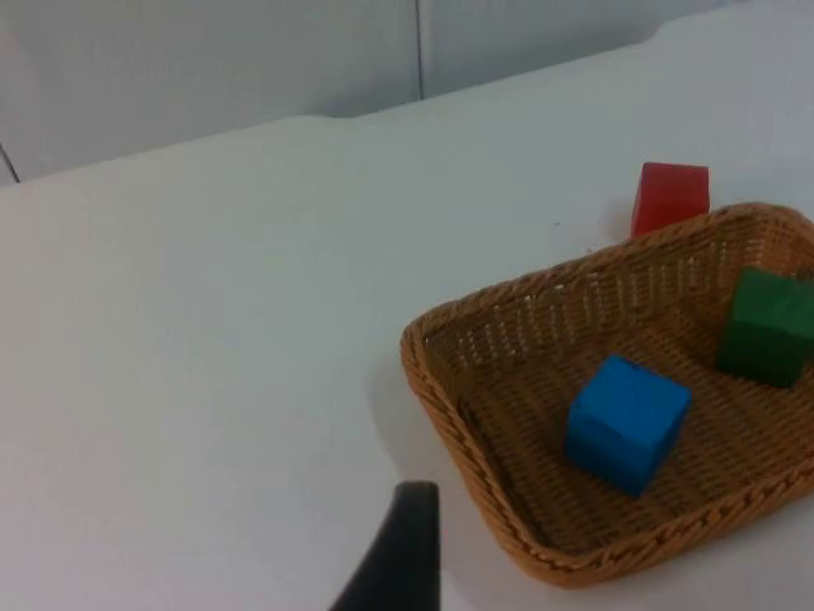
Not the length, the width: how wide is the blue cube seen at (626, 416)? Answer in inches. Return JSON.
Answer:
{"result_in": 2.3}
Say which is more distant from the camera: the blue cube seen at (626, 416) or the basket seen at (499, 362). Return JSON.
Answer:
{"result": "basket"}
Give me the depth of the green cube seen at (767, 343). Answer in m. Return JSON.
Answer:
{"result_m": 0.474}
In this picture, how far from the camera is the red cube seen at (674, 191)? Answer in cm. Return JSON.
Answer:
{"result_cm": 58.2}
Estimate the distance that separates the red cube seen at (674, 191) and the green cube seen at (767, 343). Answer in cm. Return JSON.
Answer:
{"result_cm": 15.5}
